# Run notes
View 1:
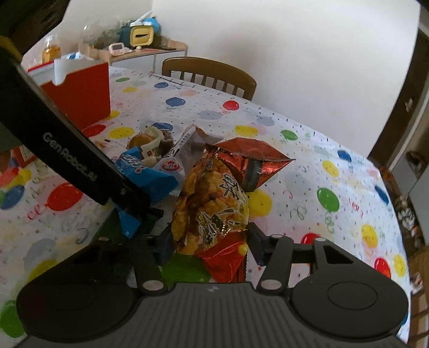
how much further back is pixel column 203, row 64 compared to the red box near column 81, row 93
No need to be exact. 50 cm
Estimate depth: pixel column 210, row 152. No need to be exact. 15 cm
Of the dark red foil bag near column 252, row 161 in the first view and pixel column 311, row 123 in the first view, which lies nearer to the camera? the dark red foil bag near column 252, row 161 in the first view
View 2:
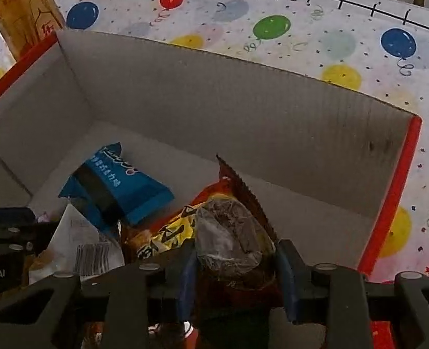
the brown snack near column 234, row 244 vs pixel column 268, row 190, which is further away pixel column 268, row 190
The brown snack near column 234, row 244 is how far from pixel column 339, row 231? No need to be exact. 14 cm
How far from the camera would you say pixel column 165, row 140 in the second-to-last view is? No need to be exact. 25 cm
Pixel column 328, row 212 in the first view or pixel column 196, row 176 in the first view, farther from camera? pixel column 328, row 212 in the first view
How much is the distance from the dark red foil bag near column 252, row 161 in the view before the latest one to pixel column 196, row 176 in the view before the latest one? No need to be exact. 8 cm
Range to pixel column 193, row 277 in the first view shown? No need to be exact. 16 cm
